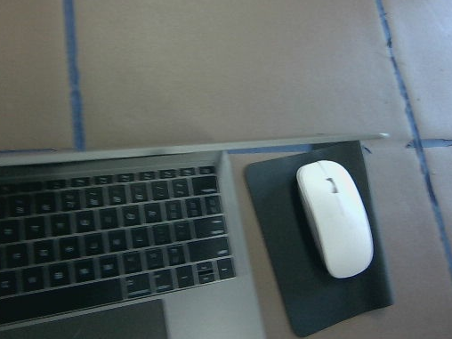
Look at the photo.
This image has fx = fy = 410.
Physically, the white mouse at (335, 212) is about 0.11 m in length.
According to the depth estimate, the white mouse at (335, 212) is 0.40 m from the camera.
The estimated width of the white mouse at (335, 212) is 0.06 m.
